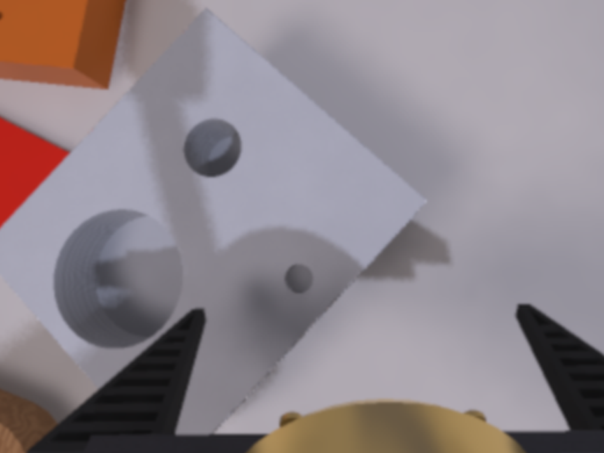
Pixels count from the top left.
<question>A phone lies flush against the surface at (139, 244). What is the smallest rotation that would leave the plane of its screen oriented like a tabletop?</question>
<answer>0°.</answer>
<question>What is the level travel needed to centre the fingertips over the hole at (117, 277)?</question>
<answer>89 millimetres.</answer>
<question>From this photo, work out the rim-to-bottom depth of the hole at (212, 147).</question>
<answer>27 millimetres.</answer>
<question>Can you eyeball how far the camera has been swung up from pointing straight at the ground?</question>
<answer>10°.</answer>
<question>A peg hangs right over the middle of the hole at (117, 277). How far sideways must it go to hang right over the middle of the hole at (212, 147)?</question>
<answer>59 millimetres.</answer>
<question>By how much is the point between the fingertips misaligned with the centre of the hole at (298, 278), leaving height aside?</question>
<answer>24 millimetres.</answer>
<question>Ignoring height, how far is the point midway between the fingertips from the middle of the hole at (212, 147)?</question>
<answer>79 millimetres.</answer>
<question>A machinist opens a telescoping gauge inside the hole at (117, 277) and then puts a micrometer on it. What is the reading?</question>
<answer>50 millimetres.</answer>
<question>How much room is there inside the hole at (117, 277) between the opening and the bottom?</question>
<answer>27 millimetres.</answer>
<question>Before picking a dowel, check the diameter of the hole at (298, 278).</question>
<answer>10 millimetres.</answer>
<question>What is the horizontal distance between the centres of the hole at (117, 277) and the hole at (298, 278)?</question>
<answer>67 millimetres.</answer>
